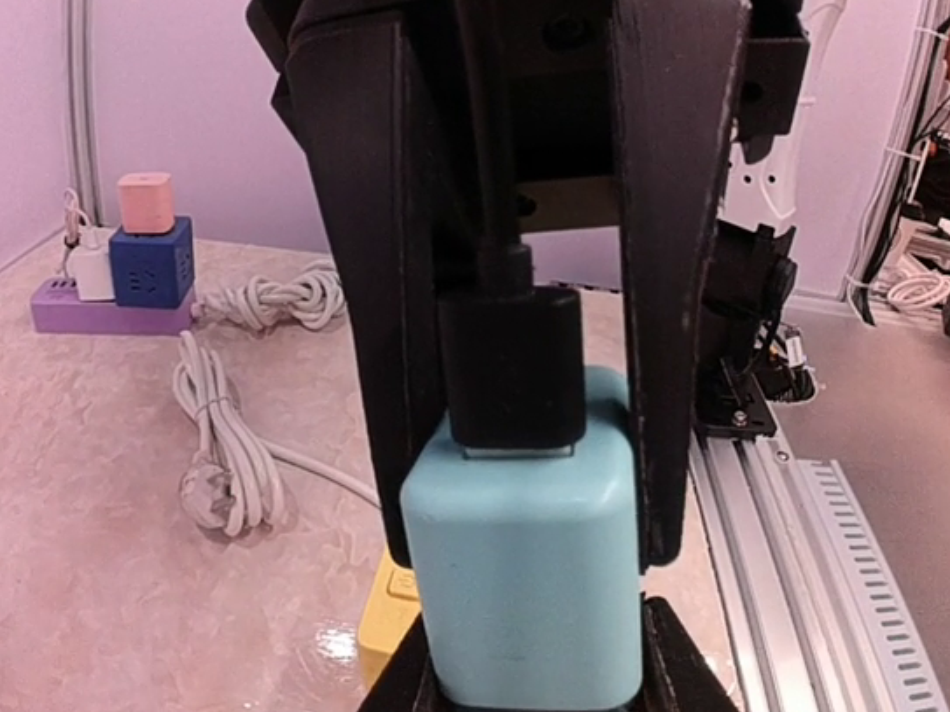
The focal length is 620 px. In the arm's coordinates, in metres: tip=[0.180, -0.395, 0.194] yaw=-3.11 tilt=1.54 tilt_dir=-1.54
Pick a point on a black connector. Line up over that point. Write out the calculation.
Black connector: at (509, 349)
Spot straight below the gripper: (541, 625)
Error right in the image: about -0.010 m
Error up in the image: about -0.006 m, after correcting for the viewing angle (in raw pixels, the point is above the landing spot)
Image right, in the arm's axes = (cos(yaw), sin(yaw)) = (cos(-3.11), sin(-3.11)) = (-1.000, -0.032)
Image up, in the arm's axes = (-sin(yaw), cos(yaw)) = (0.032, -1.000)
Move = error right * image right + error up * image up = -0.010 * (-1.000, -0.032) + (-0.006) * (0.032, -1.000) = (0.010, 0.006) m
Target = tip + move = (0.180, -0.395) + (0.010, 0.006) = (0.190, -0.389) m
Length of the move = sqrt(0.010^2 + 0.006^2) = 0.012 m
Lined up before the move (within 0.02 m)? 0.012 < 0.02, so yes
